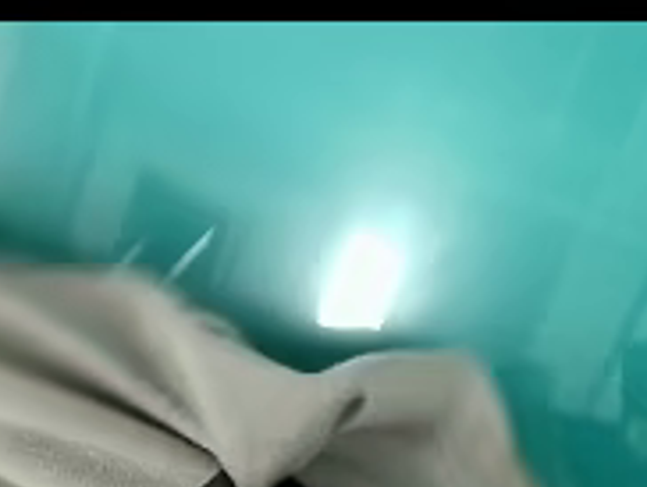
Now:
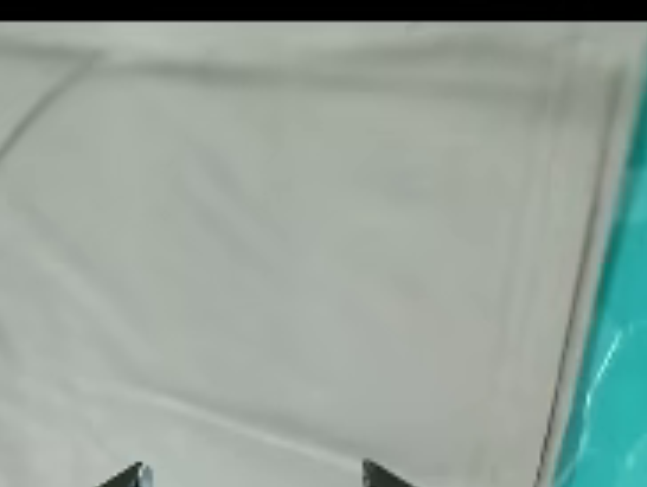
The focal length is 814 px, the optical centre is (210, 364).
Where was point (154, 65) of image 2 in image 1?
out of view
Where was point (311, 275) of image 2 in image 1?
out of view
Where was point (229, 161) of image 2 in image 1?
out of view
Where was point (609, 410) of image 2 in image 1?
out of view
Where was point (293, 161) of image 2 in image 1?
out of view
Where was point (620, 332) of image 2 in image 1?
out of view
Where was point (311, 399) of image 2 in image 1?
out of view
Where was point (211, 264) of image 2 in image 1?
out of view
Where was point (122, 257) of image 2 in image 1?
out of view
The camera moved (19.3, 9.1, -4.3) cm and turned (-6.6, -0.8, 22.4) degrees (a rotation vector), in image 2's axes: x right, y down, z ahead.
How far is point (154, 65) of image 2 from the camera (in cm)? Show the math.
In image 1: out of view, so can't triangulate
Depth by eye ≈ 32.6 cm
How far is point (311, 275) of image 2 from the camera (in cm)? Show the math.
In image 1: out of view, so can't triangulate
Depth by eye ≈ 32.4 cm
